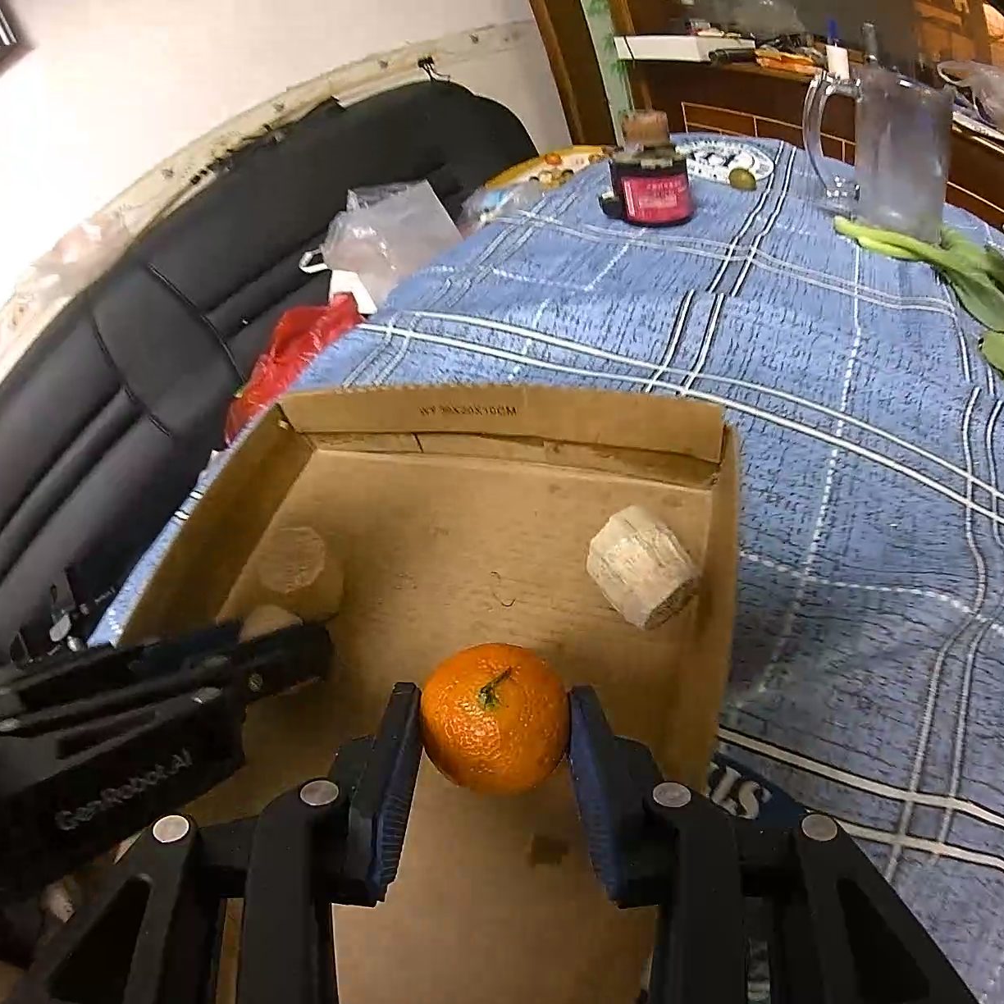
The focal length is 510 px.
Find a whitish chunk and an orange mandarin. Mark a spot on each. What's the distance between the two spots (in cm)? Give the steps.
Whitish chunk: pixel (643, 566), depth ≈ 13.8 cm
Orange mandarin: pixel (494, 718), depth ≈ 10.3 cm
Difference across the image ≈ 5.3 cm
Depth difference = 13.8 - 10.3 = 3.5 cm
Distance = sqrt(difference across the image^2 + depth difference^2) = sqrt(5.3^2 + 3.5^2) = 6.4 cm
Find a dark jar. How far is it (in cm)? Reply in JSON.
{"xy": [648, 184], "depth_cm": 25.9}
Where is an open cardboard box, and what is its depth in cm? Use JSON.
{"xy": [496, 419], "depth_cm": 18.6}
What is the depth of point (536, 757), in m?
0.103
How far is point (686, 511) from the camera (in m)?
0.169
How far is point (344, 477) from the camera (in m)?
0.225
